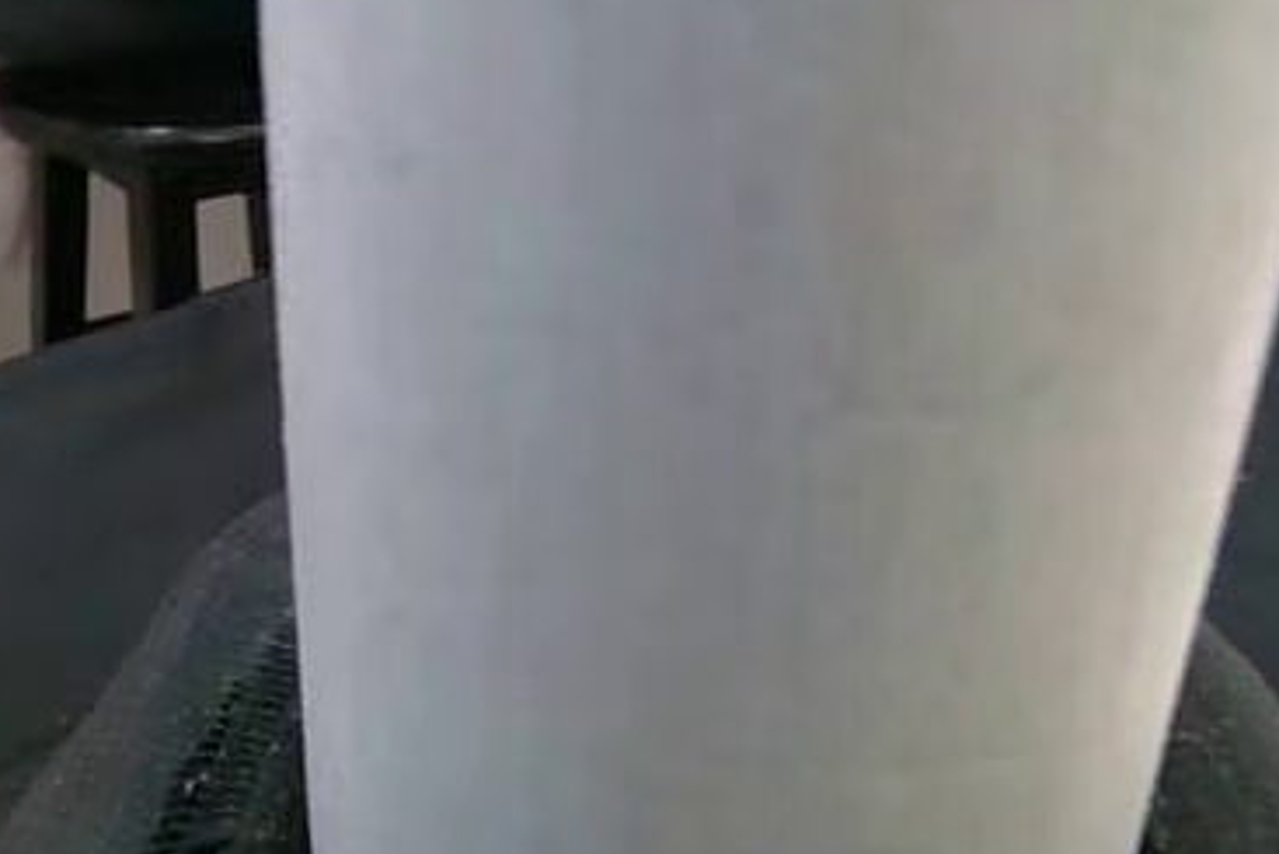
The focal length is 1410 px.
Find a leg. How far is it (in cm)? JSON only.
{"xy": [792, 228], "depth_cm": 5.3}
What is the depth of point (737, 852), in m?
0.053
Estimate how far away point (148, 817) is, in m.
0.062
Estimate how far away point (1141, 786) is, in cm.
5.9
